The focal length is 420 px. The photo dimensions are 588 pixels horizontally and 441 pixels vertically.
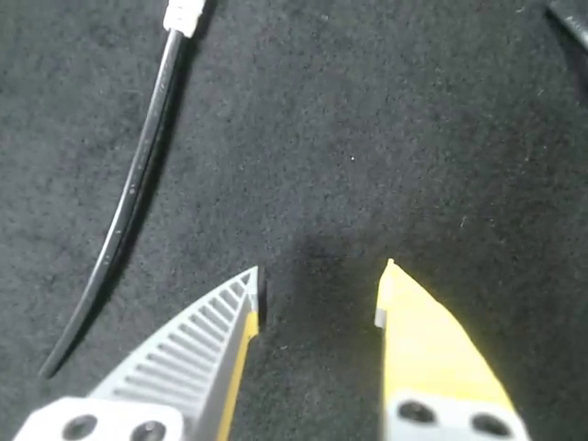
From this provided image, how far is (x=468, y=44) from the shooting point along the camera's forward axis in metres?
0.148

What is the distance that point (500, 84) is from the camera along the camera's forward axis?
0.149 meters

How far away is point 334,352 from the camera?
0.500ft

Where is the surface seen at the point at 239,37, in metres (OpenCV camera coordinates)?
(-0.015, -0.062, 0.146)

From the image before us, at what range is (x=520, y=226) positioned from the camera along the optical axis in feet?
0.498

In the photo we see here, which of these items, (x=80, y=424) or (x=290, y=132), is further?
(x=290, y=132)

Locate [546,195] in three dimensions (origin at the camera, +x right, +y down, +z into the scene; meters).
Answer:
(0.095, -0.007, 0.151)

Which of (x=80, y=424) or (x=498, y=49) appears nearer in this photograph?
(x=80, y=424)

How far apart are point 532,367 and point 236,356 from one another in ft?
0.388

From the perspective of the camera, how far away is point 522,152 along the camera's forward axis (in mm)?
150

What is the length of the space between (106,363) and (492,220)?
0.149m

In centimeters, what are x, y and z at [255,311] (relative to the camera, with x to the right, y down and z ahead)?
(-0.8, 2.7, 11.7)

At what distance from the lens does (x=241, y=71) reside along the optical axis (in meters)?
0.147

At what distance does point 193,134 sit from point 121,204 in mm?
35

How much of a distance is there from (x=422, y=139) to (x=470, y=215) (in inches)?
1.29

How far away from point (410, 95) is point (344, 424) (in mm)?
121

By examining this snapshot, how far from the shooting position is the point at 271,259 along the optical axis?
15.0 cm

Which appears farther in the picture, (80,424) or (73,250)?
(73,250)

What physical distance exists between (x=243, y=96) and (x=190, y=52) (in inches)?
0.92

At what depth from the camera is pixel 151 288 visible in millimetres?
150

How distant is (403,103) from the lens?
0.148m
